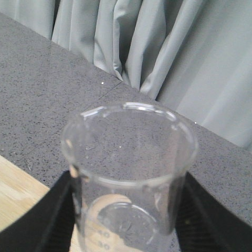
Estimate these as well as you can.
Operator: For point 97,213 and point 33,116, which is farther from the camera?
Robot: The more distant is point 33,116.
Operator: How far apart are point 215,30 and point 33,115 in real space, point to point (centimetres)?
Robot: Around 35.9 cm, point to point.
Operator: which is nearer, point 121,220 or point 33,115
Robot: That's point 121,220.
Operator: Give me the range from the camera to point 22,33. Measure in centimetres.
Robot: I'd estimate 59.0 cm.
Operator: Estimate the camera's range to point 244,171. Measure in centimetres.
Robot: Around 47.2 cm.
